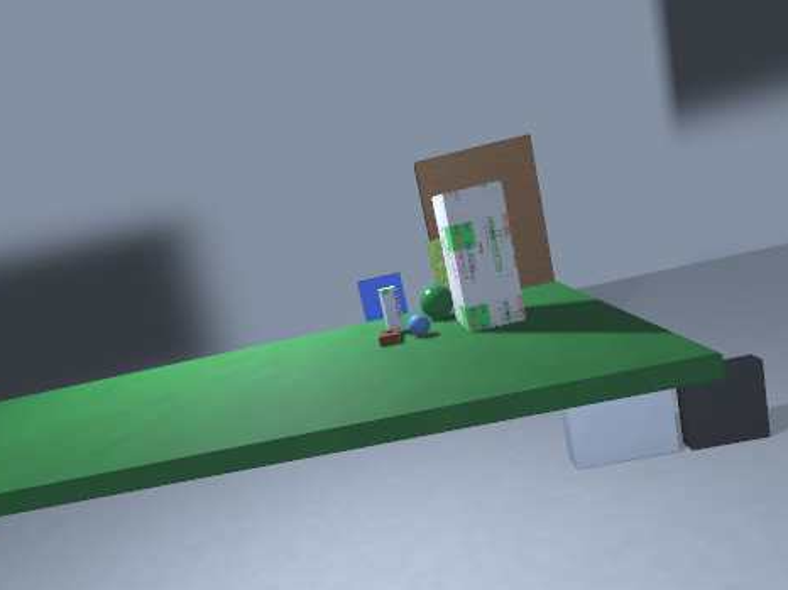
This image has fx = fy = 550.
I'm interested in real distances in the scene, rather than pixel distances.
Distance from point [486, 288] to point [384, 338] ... 19.2 cm
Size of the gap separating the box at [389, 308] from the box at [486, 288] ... 9.8 cm
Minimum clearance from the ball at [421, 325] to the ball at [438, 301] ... 7.2 cm
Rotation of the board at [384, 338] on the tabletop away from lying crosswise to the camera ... 88 deg
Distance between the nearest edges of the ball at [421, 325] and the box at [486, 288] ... 5.6 cm
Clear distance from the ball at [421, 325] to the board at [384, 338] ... 1.8 cm
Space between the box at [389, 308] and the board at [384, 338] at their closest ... 2.1 cm
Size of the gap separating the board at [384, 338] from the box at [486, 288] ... 10.8 cm
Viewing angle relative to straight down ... 82 deg
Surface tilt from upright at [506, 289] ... 0 deg
